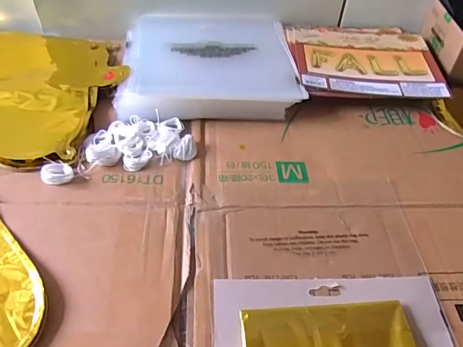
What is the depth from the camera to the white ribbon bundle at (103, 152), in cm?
45.7
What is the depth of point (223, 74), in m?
0.55
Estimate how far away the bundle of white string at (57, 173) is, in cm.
43.4
